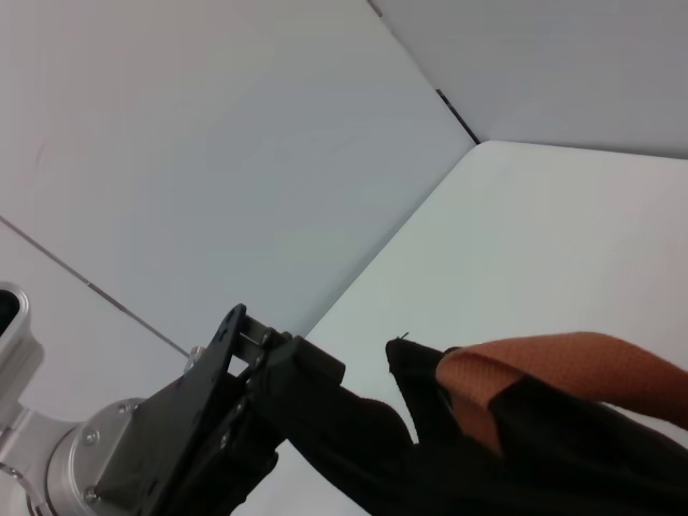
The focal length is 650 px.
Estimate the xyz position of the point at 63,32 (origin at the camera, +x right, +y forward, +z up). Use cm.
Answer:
(-24.7, 56.6, 19.6)

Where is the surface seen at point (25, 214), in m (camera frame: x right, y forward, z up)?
(-0.292, 0.589, 0.041)

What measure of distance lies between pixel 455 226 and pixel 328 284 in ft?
0.528

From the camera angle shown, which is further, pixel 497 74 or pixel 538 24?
pixel 497 74

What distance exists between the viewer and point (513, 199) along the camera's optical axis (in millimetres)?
631

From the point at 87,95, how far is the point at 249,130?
0.151 m

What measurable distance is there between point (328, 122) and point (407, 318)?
0.228 metres

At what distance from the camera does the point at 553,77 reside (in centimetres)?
55.7

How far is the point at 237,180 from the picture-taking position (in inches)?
26.10

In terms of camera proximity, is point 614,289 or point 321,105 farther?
point 321,105

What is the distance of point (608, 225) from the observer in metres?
0.518

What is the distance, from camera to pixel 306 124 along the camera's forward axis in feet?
2.230

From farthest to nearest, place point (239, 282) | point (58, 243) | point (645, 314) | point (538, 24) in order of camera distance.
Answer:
point (239, 282) > point (58, 243) > point (538, 24) > point (645, 314)

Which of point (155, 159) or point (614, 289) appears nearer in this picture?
point (614, 289)

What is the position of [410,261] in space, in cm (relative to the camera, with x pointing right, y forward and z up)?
(6.2, 68.2, -0.2)

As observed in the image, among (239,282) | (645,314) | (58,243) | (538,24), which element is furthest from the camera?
(239,282)

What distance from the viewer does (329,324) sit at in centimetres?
70.9

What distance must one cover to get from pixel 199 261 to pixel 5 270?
0.568 ft

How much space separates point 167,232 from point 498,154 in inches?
14.10

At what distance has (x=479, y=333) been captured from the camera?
1.760ft

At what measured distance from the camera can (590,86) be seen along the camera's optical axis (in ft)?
1.739

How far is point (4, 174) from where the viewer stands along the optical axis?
57.4cm

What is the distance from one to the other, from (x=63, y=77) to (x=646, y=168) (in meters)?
0.500
